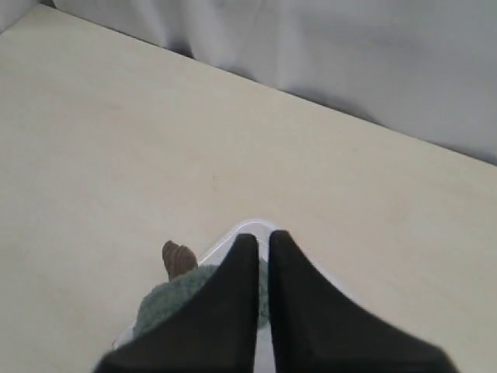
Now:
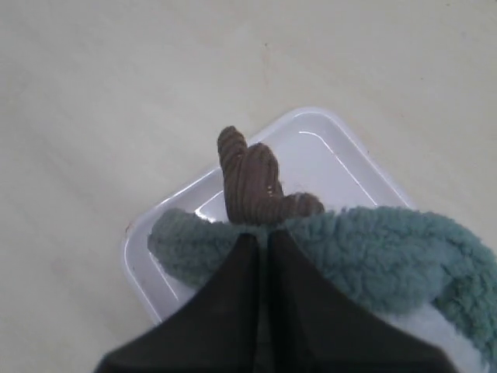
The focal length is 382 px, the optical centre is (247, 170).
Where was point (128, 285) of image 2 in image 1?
out of view
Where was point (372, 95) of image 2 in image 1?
[294, 198]
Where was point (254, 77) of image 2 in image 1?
[206, 197]
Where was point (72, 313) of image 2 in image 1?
out of view
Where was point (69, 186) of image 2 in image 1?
[69, 303]
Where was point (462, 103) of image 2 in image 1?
[359, 195]
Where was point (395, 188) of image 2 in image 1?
[321, 265]
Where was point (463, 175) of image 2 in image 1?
[370, 247]
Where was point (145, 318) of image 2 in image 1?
out of view
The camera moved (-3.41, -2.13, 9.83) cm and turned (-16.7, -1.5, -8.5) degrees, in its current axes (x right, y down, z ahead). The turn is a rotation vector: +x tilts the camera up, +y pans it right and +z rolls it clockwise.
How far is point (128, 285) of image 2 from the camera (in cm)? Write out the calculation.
Match in image 1: out of view, so can't triangulate
Estimated depth ≈ 27.5 cm
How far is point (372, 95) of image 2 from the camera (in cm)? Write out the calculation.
Match in image 1: (294, 198)
Lens distortion: small
With the camera's turn undone = (294, 198) rotated by (16.7, 1.5, 8.5) degrees = (309, 93)
Parallax in x = 309 − 372 = -63 px
Pixels from centre = 309 − 247 = 62 px
Depth = (focal length × move right − pixels from centre × move ahead) ÷ parallax = (382 × (-3.41) − 62 × 9.83) ÷ (-63) = (-1302.62 − 609.46) ÷ (-63) = -1912.08 ÷ (-63) = 30.4 cm
